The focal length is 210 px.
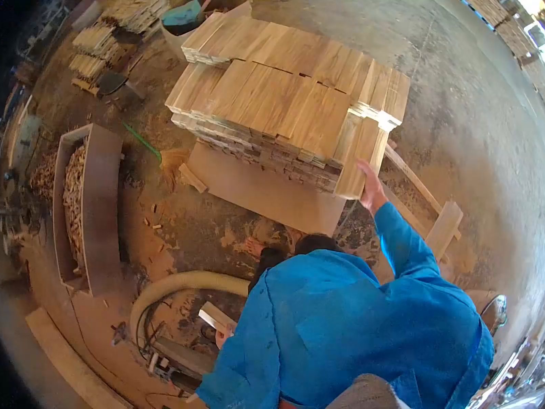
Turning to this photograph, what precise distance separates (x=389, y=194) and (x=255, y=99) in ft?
4.363

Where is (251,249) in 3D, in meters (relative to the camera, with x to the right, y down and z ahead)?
(-0.148, 0.320, 1.466)

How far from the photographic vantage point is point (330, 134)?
2.051 feet

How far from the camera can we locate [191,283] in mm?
1490

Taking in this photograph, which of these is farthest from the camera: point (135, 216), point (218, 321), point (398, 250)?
point (135, 216)

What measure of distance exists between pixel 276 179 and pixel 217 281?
1.381 m

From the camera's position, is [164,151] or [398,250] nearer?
[398,250]

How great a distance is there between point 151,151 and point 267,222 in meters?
1.135

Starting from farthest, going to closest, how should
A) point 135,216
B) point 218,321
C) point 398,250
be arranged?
point 135,216
point 218,321
point 398,250

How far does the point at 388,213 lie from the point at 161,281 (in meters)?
1.709

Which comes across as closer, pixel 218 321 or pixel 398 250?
pixel 398 250

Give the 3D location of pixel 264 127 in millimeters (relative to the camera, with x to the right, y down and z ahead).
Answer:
(-27, -241, 631)

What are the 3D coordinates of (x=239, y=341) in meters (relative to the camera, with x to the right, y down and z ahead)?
(-0.062, 0.233, 0.300)

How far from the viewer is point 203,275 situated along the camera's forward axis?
4.888 feet

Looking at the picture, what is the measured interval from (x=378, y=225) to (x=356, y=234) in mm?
1058

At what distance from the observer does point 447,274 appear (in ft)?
4.593

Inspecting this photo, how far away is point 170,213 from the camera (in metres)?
1.492

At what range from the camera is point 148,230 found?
150.0 centimetres

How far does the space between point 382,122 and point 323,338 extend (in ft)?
2.438

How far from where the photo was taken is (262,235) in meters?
1.470

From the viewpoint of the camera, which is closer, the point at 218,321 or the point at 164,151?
the point at 218,321

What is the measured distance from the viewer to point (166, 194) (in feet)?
4.949

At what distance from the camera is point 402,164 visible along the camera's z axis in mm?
1331
